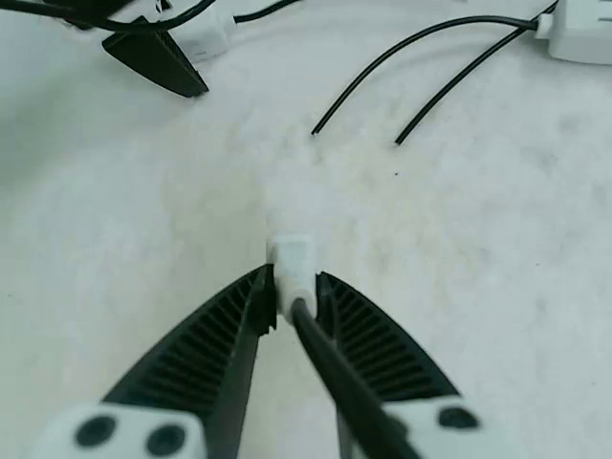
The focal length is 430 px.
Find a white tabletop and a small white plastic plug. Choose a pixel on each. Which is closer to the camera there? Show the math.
White tabletop: pixel (496, 250), depth ≈ 19.1 cm
Small white plastic plug: pixel (290, 264), depth ≈ 13.6 cm
Depths: 13.6 < 19.1
Closer to the camera: small white plastic plug
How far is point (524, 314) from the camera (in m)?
0.179
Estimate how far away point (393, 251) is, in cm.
20.0
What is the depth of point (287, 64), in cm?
25.3
